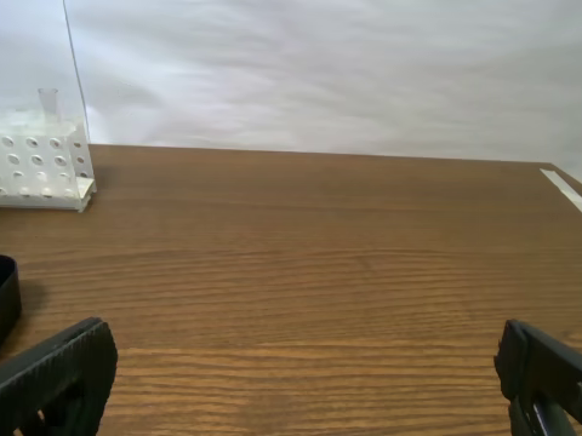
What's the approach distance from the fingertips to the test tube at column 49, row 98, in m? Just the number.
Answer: 0.330
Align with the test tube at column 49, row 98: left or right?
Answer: left
